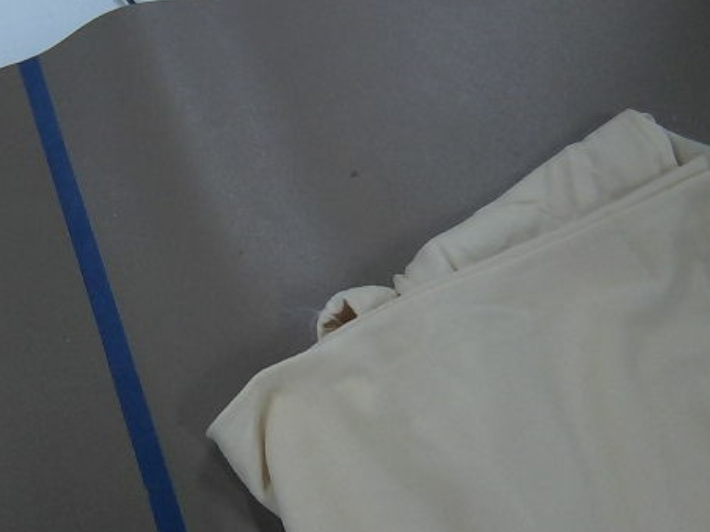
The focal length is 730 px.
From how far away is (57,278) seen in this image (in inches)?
11.92

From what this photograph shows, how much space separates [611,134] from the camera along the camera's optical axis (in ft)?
1.068

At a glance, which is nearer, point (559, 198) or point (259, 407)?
point (259, 407)

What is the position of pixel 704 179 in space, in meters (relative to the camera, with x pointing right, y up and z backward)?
(0.148, 0.036, -0.324)

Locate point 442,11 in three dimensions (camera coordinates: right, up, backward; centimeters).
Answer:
(4.1, 12.1, -35.6)

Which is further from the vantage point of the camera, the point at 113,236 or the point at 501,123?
the point at 501,123

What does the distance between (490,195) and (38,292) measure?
0.198 meters

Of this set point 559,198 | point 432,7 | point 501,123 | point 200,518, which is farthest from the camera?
point 432,7

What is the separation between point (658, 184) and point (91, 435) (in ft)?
0.842

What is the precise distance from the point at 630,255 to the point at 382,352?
4.40 inches

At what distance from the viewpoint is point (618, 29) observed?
0.354 metres

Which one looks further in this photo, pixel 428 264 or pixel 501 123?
pixel 501 123

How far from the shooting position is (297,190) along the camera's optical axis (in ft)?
1.052

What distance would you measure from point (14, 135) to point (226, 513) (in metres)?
0.196

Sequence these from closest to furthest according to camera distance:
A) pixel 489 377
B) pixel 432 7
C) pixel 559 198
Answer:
pixel 489 377 → pixel 559 198 → pixel 432 7

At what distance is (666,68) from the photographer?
346 millimetres

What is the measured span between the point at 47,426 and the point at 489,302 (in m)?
0.184

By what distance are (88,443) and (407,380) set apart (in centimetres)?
12.8

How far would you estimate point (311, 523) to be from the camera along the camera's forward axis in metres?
0.266

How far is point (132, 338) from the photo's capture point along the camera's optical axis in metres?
0.294

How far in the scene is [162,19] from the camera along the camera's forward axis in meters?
0.350

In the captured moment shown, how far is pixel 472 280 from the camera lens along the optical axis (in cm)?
30.2

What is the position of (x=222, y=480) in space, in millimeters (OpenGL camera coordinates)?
(-51, -83, -275)
